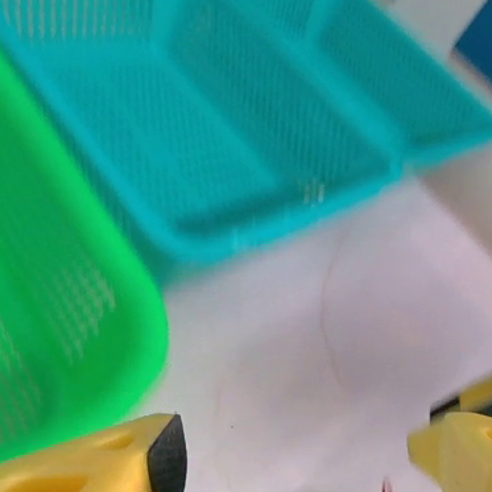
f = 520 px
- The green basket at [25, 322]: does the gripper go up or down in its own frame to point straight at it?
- down
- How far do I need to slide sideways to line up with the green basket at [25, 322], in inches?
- 6.9 inches to the left
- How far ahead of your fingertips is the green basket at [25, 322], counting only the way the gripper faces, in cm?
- 19.7 centimeters
